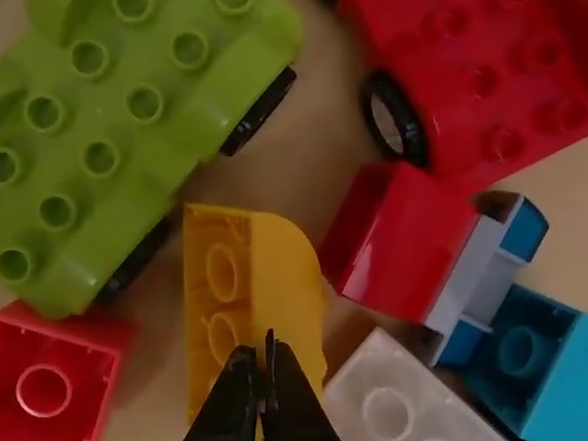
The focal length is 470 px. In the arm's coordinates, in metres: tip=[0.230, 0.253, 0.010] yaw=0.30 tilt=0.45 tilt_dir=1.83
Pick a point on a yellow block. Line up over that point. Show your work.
Yellow block: pixel (282, 276)
Where the gripper would land: (254, 344)
Offset right in the image ~ 0.006 m
Offset up in the image ~ 0.019 m
Image right, in the arm's axes = (cos(yaw), sin(yaw)) = (cos(0.30), sin(0.30)) = (0.955, 0.296)
Image up, in the arm's axes = (-sin(yaw), cos(yaw)) = (-0.296, 0.955)
Move = offset right * image right + offset up * image up = 0.006 * (0.955, 0.296) + 0.019 * (-0.296, 0.955) = (0.000, 0.020) m
New position = tip + move = (0.230, 0.253) + (0.000, 0.020) = (0.230, 0.273) m
Length of the move = sqrt(0.000**2 + 0.020**2) = 0.02000 m
Already lined up (within 0.02 m)? 0.02000 >= 0.02, so no
